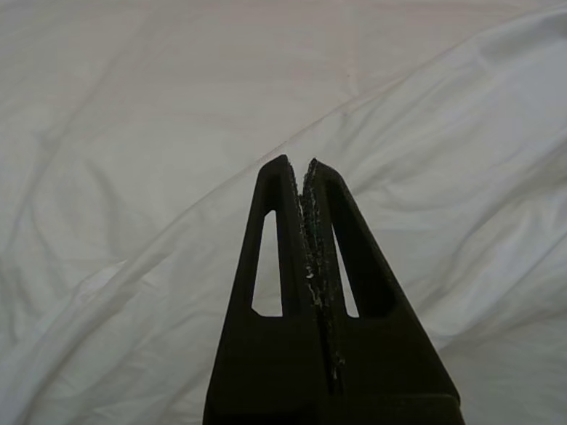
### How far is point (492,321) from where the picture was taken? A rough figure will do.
31 cm.

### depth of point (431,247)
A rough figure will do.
27 cm.

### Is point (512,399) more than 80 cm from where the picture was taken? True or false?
False.

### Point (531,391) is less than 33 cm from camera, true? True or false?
False.

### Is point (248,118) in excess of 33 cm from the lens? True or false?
True.

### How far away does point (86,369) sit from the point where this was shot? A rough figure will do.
28 cm.

